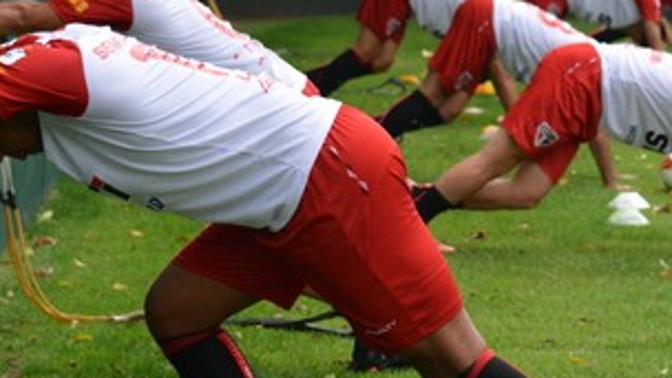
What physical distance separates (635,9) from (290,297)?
24445 millimetres

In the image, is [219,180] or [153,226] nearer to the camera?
[219,180]

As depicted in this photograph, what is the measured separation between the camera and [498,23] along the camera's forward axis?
26.9 m

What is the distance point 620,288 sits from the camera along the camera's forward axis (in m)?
22.1

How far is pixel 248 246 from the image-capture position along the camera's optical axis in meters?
12.3

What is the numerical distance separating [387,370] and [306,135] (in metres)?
6.26

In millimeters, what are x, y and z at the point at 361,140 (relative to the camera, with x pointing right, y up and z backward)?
(65, 124, -11680)

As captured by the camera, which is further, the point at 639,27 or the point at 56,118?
the point at 639,27

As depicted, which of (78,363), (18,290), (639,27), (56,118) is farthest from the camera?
(639,27)

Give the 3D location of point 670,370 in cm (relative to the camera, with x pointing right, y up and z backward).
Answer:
(130, -71, -1783)

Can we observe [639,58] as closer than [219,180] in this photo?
No

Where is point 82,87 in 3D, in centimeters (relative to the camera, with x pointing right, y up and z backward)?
(-61, 24, -1099)

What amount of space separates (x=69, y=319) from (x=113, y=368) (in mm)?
1390

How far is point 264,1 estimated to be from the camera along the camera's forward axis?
5425cm

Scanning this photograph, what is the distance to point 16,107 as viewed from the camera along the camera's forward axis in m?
10.8

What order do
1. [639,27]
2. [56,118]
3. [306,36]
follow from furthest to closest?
[306,36]
[639,27]
[56,118]

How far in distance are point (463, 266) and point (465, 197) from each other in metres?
0.37

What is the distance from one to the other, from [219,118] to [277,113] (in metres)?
0.21

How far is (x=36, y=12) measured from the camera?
17186 millimetres

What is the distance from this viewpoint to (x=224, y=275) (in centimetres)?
1240

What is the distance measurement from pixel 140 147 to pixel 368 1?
21653mm

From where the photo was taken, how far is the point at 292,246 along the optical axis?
1172 centimetres

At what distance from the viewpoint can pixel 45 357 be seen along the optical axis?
1815cm
